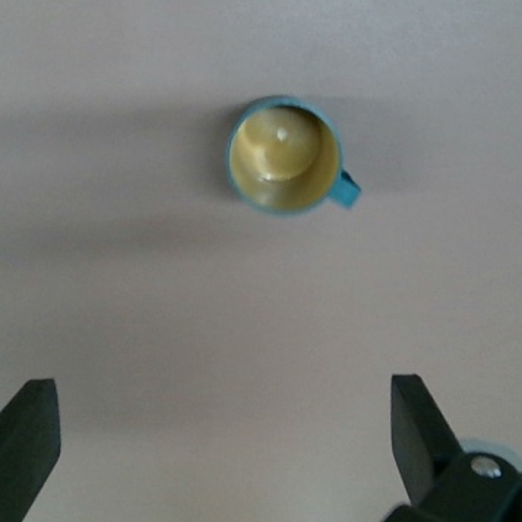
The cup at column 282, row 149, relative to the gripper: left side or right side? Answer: right
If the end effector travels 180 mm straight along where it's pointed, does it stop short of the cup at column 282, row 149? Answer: yes
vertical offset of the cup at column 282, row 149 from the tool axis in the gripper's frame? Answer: up: 48 mm
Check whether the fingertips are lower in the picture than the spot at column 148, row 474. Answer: no
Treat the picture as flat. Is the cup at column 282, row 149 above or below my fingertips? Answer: above
